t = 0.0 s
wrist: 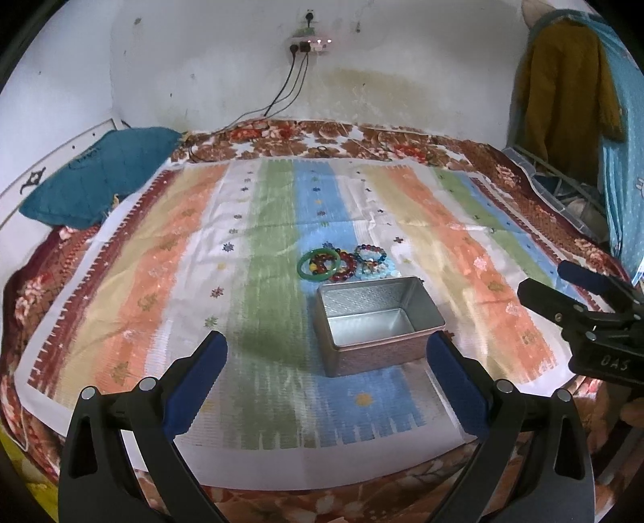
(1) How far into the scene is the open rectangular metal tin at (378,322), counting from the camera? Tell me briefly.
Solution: Maybe 34.4 cm.
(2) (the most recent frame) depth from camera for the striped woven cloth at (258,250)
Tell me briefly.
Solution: 44.5 cm, roughly.
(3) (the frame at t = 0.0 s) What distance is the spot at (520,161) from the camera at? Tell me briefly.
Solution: It's roughly 95.1 cm from the lens.
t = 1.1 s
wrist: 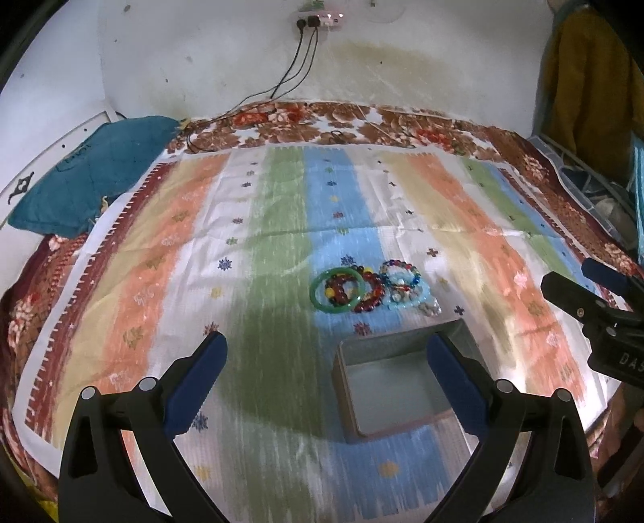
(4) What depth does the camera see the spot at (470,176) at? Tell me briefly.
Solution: 63.5 cm from the camera.
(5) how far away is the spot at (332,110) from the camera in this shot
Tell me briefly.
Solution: It's about 81.6 cm away.
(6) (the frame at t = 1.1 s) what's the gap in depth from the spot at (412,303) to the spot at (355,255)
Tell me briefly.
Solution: About 6.3 cm further away.
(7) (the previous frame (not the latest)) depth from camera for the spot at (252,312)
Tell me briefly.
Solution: 33.4 cm, roughly.
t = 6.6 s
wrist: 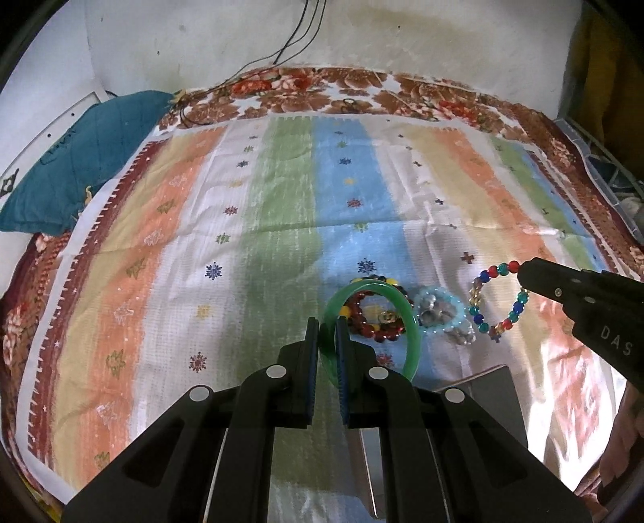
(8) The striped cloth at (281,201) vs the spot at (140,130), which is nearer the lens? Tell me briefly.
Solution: The closer one is the striped cloth at (281,201).
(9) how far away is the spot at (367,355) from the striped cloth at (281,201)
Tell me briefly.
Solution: 31.3 cm or so.
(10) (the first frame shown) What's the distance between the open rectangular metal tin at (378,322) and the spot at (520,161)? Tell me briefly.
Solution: Somewhere around 132.7 cm.
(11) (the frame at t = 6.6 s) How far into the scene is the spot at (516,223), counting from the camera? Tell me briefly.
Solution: The spot at (516,223) sits about 35.3 cm away.
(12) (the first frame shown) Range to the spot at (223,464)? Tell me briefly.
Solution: The spot at (223,464) sits about 17.5 cm away.
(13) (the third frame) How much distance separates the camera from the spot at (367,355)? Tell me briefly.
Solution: The camera is 9.3 cm from the spot at (367,355).
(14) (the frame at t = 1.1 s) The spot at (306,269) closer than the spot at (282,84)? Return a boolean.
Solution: true
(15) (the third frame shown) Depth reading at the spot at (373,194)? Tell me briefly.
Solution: The spot at (373,194) sits about 37.6 cm away.
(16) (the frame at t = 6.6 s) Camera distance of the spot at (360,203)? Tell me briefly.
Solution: Looks like 36.3 cm.
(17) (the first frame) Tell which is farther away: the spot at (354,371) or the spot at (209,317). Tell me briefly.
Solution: That's the spot at (209,317).
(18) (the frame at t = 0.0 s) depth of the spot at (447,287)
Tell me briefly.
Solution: About 40.5 cm.
